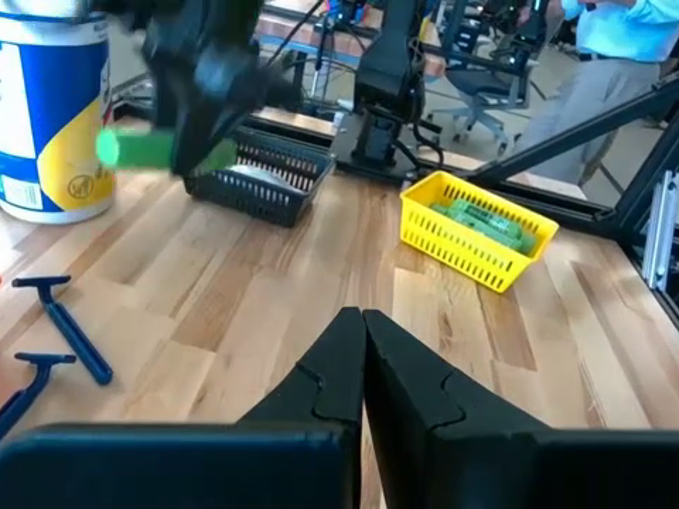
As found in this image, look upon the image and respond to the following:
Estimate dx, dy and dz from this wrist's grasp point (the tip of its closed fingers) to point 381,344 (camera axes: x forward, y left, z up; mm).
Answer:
(-25, -3, 3)

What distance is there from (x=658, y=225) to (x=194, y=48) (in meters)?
0.59

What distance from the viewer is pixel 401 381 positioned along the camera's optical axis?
2.79 inches

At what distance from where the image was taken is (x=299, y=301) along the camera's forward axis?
41.1 cm

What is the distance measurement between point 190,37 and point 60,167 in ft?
0.65

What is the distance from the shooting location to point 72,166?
0.40 metres

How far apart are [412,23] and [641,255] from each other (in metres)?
0.43

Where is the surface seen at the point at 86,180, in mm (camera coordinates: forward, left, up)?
(414, 235, 69)

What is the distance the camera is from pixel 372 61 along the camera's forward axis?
56.2 centimetres

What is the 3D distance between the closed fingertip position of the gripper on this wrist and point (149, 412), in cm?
23.6

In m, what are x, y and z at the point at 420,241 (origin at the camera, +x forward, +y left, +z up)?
(0.514, -0.089, 0.015)

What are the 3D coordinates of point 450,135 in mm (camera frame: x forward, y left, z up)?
(3779, -899, 972)

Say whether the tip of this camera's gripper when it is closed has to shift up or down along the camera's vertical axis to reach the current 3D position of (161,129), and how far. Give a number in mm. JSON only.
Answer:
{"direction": "up", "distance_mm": 113}

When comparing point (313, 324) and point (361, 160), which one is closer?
point (313, 324)

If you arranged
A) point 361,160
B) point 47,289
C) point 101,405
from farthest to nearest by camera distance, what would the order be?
1. point 361,160
2. point 47,289
3. point 101,405

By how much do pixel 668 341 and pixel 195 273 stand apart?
0.48 meters

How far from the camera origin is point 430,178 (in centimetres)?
55.4

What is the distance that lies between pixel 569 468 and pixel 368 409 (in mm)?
61

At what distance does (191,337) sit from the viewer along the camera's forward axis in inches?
13.74

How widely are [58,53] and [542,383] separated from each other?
47.3 cm

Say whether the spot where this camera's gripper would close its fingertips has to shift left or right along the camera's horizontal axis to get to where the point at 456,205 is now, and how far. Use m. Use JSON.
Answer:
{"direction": "right", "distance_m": 0.125}

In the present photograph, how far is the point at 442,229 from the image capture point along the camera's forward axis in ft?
1.60

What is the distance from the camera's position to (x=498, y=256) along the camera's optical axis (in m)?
0.47

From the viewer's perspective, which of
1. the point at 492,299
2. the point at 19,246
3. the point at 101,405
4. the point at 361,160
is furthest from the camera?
the point at 361,160

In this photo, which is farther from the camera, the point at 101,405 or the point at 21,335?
the point at 21,335

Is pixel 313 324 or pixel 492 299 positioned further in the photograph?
pixel 492 299

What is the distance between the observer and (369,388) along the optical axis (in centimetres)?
9.0
